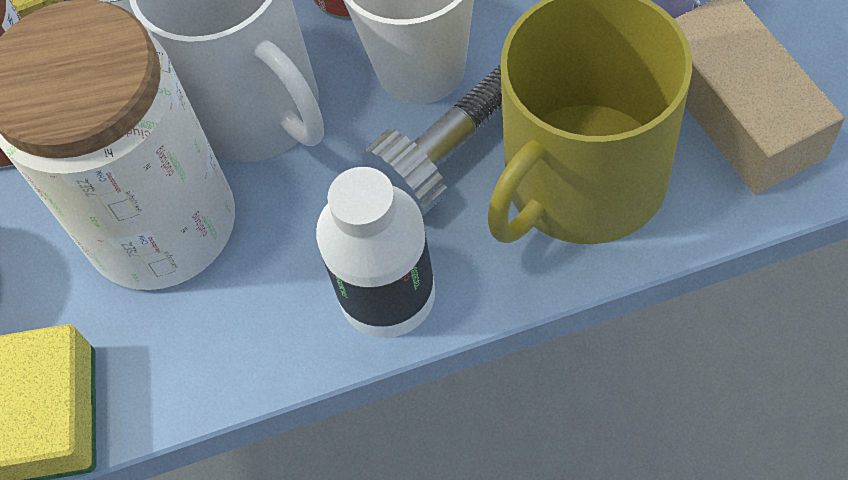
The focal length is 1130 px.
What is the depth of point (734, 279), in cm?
146.3
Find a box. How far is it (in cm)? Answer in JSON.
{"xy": [754, 96], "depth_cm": 59.3}
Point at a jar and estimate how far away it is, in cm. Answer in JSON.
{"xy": [112, 143], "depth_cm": 50.1}
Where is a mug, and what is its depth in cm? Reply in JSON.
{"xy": [589, 94], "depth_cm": 63.4}
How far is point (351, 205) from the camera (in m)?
0.51
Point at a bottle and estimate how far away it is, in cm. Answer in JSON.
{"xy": [376, 253], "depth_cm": 52.1}
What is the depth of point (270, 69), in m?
0.59
